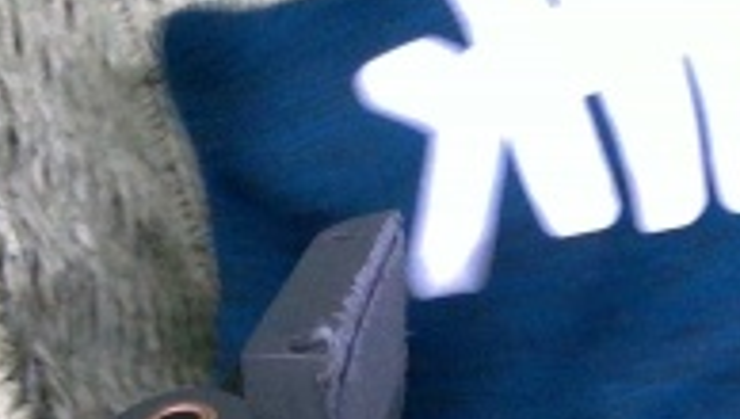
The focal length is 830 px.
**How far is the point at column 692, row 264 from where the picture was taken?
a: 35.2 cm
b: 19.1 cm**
b

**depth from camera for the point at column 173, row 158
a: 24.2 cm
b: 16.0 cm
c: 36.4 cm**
a

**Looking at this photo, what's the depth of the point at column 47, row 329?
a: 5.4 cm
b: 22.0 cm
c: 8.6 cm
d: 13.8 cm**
d

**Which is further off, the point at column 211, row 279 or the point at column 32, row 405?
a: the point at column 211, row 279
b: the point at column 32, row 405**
a

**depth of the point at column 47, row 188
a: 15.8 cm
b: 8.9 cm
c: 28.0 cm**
a

